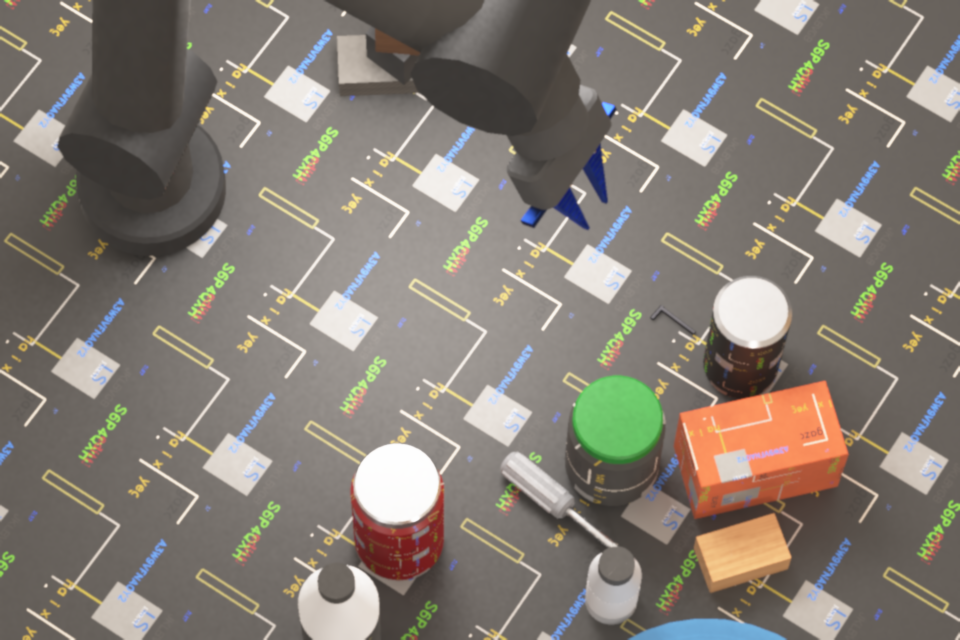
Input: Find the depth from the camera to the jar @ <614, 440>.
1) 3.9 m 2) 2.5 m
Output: 2
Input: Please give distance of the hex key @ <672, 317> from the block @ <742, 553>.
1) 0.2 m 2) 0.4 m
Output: 1
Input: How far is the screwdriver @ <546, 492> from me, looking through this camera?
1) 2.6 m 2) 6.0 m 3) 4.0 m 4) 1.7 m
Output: 1
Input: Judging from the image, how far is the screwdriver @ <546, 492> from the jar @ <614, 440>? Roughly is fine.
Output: 0.1 m
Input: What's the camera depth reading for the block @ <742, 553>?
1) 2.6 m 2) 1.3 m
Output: 1
